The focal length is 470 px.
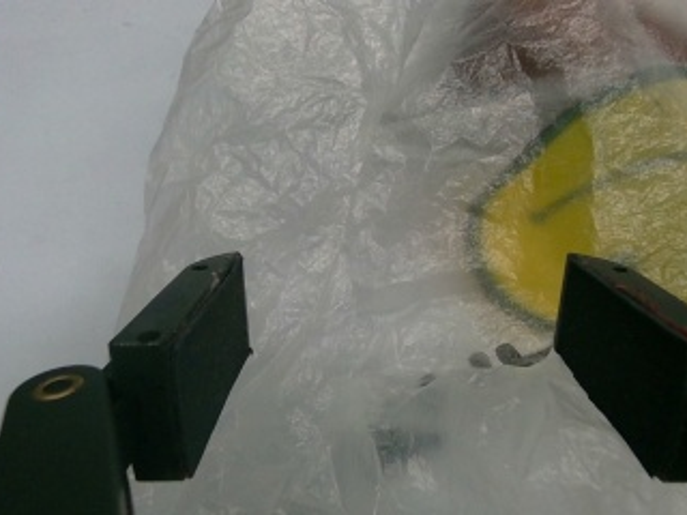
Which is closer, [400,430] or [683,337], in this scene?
[683,337]

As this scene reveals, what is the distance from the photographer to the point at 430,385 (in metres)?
0.156

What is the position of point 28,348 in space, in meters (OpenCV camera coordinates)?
(-0.099, 0.029, 0.150)

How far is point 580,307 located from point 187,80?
108mm

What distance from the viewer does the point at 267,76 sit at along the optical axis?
0.395 ft

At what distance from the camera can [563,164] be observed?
0.443 feet

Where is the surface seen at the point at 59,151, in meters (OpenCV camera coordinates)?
(-0.110, -0.041, 0.182)

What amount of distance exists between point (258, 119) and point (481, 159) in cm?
6.7

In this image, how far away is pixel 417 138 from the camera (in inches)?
5.67

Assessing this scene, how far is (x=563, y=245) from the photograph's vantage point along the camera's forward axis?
14.2 cm

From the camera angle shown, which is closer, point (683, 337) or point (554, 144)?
point (683, 337)

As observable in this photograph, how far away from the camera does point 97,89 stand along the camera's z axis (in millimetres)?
198

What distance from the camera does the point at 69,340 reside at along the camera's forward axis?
15.2 centimetres

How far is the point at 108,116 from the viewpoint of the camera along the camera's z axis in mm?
193

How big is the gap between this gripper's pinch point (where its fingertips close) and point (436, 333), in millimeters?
53

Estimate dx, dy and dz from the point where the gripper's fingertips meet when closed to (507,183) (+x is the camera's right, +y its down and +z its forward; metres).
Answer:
(0.037, -0.030, 0.028)

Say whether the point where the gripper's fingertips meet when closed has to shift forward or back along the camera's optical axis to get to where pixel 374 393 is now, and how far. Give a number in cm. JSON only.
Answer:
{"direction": "forward", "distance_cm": 3.9}

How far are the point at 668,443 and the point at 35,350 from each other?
168mm

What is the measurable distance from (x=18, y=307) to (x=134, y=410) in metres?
0.116

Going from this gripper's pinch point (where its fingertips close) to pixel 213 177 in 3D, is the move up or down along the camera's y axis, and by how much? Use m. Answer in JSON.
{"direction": "up", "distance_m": 0.028}

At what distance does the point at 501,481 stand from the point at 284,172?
0.117 meters

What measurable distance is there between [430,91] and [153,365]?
11.5cm

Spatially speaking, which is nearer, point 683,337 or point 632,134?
point 683,337

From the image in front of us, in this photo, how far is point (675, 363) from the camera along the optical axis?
0.068 metres

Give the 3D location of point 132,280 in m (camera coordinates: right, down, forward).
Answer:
(-0.073, 0.008, 0.163)
